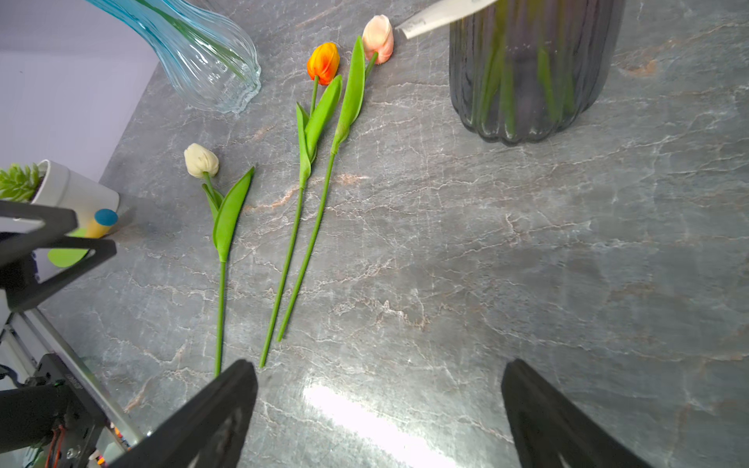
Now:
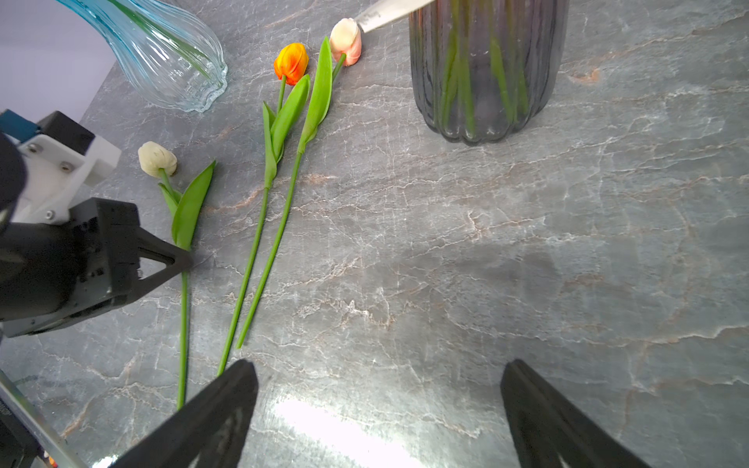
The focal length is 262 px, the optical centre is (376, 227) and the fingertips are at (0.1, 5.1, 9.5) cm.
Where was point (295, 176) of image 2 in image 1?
[329, 177]
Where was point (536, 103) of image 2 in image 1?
[584, 101]
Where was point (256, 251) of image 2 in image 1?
[292, 249]
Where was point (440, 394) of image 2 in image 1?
[476, 398]
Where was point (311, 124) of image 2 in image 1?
[344, 125]
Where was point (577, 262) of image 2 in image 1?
[626, 270]
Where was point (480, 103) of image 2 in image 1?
[522, 100]
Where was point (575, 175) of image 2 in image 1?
[626, 177]
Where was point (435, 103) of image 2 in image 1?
[474, 103]
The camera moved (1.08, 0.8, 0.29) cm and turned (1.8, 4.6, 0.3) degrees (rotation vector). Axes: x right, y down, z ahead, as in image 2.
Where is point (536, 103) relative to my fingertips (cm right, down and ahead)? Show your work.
In image 1: (584, 101)
Lens distortion: small
Without the rotation = (584, 101) rotated by (-1.8, -4.6, -0.3) degrees = (549, 117)
Shift in y = 117 − 103 = 14 px
Pixels from centre = 117 − 227 = -110 px
Depth = (focal length × move down − pixels from centre × move ahead) / shift = (262 × 0.8 − (-110) × 0.29) / 14 = (209.6 − (-31.9)) / 14 = 241.5 / 14 = 17.2 cm
Right of the camera ≈ 10.5 cm
Down from the camera ≈ -7.6 cm
From the fingertips = (right, down, depth) − fingertips = (10.5, -7.6, 17.2) − (0.1, 5.1, 9.5) = (10.4, -12.7, 7.7) cm
Between the fingers? no
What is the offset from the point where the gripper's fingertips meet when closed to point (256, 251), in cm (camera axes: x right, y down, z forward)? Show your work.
In image 1: (292, 249)
Lens distortion: small
Without the rotation = (292, 249) rotated by (-1.8, -4.6, -0.3) degrees = (268, 259)
Shift in x = 268 − 256 = 12 px
Pixels from centre = 268 − 376 = -108 px
Depth = (focal length × move right − pixels from centre × move ahead) / shift = (262 × 1.08 − (-108) × 0.29) / 12 = (282.96 − (-31.32)) / 12 = 314.28 / 12 = 26.2 cm
Right of the camera ≈ -12.0 cm
Down from the camera ≈ 2.2 cm
From the fingertips = (right, down, depth) − fingertips = (-12.0, 2.2, 26.2) − (0.1, 5.1, 9.5) = (-12.1, -2.9, 16.7) cm
Between the fingers? no
